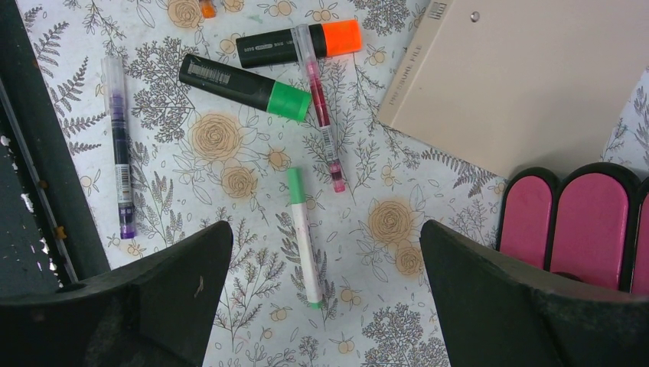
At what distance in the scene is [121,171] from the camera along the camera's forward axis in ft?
0.83

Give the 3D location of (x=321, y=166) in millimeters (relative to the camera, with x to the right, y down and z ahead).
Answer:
(-6, -19, 294)

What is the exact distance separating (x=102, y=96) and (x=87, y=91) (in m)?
0.01

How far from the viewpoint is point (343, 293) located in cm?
29.8

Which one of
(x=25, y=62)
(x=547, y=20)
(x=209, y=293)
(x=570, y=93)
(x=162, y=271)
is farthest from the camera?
(x=570, y=93)

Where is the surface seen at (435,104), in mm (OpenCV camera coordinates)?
(92, -72, 284)

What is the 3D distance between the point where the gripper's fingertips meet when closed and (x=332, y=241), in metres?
0.15

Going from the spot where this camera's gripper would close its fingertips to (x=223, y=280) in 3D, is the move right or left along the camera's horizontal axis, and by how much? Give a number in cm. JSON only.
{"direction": "left", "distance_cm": 4.2}

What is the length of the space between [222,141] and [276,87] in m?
0.06

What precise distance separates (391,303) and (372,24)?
260mm

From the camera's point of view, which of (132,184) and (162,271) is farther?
(132,184)

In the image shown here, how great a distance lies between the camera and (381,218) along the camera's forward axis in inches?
12.05

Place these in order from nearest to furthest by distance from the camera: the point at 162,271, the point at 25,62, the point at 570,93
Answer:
the point at 162,271
the point at 25,62
the point at 570,93

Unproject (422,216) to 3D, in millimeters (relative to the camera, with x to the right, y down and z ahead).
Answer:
(90, 28, 315)

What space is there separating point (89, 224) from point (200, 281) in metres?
0.21

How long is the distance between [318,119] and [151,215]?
0.16m

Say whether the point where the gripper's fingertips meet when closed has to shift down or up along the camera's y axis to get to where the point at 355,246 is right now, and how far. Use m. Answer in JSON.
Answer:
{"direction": "down", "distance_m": 0.035}

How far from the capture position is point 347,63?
0.30 metres

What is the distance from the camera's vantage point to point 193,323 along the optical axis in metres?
0.11

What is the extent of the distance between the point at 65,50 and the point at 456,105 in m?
0.32

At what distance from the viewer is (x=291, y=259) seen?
289mm

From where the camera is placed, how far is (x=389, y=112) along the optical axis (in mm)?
292

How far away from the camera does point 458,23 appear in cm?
26.7

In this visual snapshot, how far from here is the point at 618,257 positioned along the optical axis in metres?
0.22

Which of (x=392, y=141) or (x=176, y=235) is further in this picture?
(x=392, y=141)

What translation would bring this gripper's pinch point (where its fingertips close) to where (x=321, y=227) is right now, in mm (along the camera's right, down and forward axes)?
(-5, 17, 145)

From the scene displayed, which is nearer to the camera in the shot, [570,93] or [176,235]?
[176,235]
